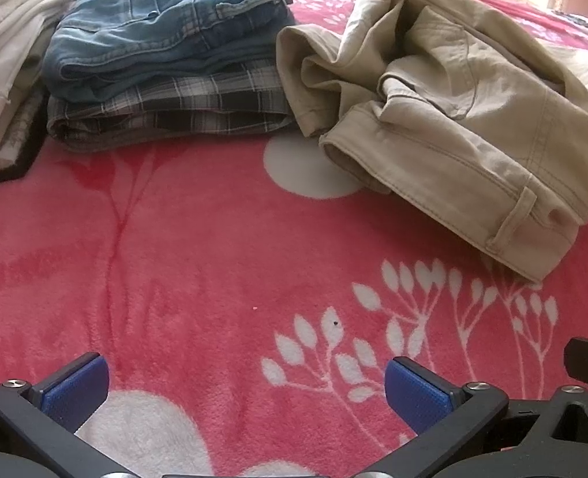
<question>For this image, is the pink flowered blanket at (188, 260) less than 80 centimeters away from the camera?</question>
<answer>Yes</answer>
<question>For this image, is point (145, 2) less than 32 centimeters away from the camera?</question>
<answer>No</answer>
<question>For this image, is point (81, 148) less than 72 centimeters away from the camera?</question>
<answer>Yes</answer>
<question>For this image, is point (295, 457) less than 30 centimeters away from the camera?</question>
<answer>Yes</answer>
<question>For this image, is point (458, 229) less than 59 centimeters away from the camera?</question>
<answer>Yes</answer>
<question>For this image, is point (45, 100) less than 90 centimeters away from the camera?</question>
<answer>Yes</answer>
